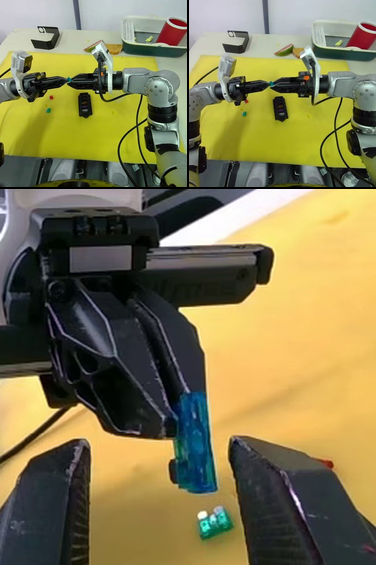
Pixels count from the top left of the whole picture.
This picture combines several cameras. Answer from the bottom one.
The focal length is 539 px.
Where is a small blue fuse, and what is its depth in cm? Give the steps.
Location: (192, 442)
Endpoints: (183, 393), (195, 493)
Span in pixels = √((195 - 183)² + (493 - 393)²) = 101 px
Actual span ≈ 1.8 cm
Distance = focal length · actual span / span in pixels = 539 · 1.8 / 101 = 9.6 cm
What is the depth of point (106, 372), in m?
0.113
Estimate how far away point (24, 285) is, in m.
0.164
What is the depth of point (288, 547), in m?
0.071
